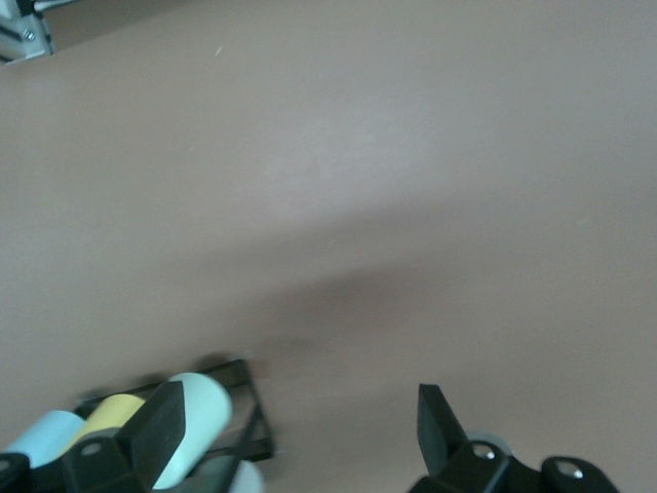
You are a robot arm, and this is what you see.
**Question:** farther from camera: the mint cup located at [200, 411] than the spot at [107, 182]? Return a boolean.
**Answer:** false

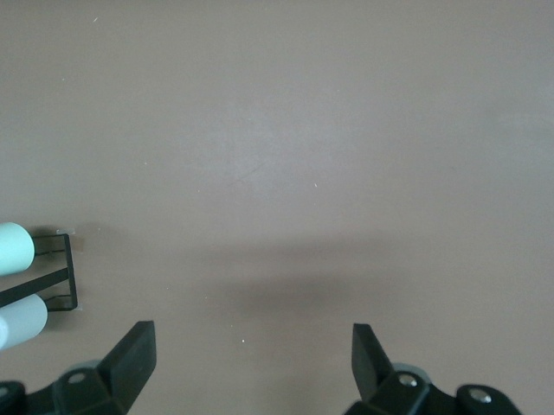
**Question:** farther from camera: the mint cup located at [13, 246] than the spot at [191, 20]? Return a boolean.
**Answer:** false

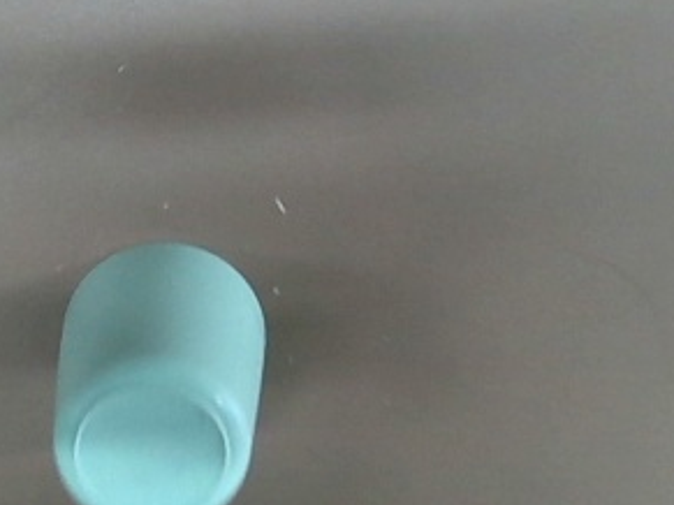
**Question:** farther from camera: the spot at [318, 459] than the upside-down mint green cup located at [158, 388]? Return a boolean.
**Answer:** true

